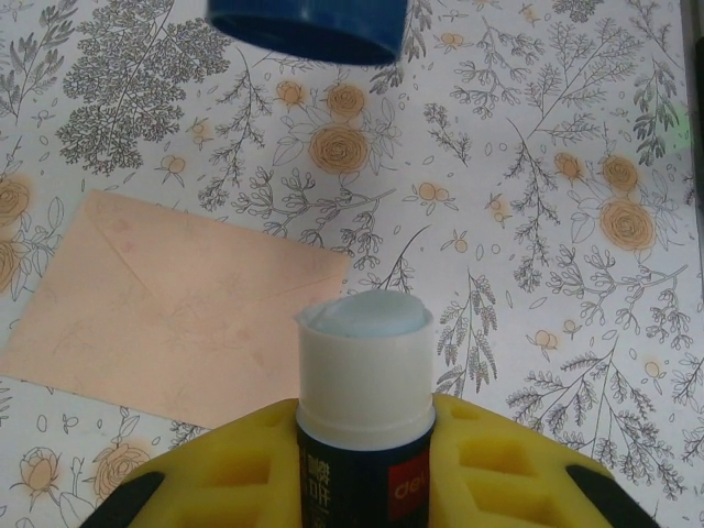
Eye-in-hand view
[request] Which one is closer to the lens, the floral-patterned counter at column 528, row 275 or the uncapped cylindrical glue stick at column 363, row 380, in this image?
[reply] uncapped cylindrical glue stick
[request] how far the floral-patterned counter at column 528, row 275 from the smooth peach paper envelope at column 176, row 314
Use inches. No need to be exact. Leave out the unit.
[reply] 8
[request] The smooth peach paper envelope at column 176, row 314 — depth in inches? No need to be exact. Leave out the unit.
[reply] 9
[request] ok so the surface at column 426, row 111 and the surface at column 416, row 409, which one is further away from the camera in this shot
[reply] surface at column 426, row 111
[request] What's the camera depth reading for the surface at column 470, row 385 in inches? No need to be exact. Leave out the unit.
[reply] 9
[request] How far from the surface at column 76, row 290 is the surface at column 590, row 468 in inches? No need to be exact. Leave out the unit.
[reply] 10
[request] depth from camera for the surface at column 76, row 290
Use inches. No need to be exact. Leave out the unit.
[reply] 9
